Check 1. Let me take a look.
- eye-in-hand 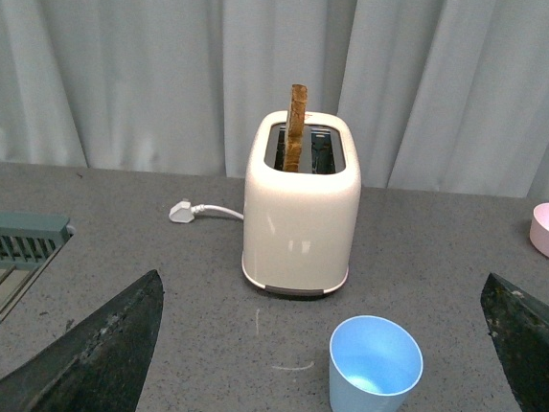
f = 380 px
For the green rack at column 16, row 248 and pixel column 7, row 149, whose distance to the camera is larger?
pixel column 7, row 149
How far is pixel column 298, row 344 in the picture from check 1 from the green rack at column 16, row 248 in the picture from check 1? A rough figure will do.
469 mm
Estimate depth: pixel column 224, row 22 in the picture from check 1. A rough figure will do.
583 mm
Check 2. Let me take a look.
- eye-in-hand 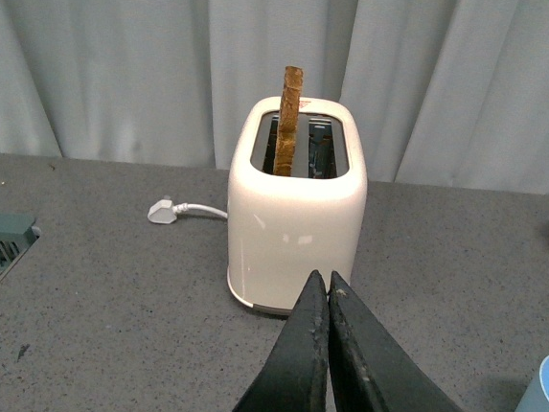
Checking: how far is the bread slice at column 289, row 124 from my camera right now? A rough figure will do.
311 mm
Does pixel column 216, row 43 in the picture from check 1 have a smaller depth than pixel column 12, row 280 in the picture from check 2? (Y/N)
N
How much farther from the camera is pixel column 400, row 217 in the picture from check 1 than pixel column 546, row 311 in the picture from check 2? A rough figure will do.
211 mm
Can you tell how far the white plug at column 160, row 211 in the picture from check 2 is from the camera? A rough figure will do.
523 mm
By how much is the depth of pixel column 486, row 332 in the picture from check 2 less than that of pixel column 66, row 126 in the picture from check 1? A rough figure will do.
298 mm
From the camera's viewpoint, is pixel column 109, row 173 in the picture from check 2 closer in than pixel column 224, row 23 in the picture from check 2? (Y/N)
N
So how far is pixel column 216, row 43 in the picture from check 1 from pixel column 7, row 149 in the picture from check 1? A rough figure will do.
468 mm
